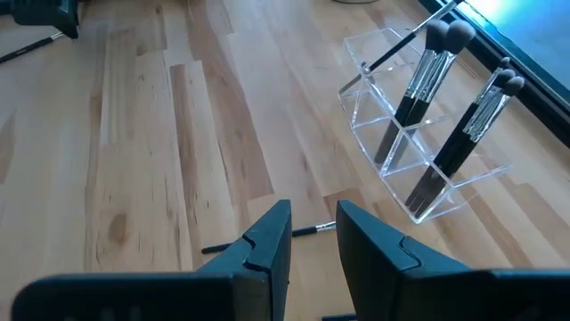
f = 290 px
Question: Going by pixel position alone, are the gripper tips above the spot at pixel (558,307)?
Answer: Yes.

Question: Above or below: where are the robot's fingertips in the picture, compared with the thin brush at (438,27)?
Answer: In the picture, the robot's fingertips are below the thin brush at (438,27).

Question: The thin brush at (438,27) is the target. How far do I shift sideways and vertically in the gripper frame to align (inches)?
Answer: Go 4.6 inches right and 3.0 inches up.

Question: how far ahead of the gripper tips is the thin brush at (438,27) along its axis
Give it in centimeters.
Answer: 18.0 centimeters along the approach axis.

